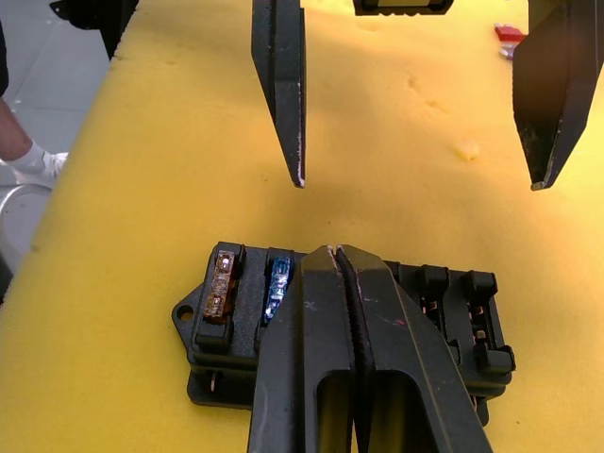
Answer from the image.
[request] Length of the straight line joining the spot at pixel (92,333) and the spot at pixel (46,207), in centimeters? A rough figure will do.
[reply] 6 cm
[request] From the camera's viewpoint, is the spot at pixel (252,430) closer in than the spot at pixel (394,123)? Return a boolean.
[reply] True
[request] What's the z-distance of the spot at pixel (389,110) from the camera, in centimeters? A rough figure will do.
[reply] 19 cm
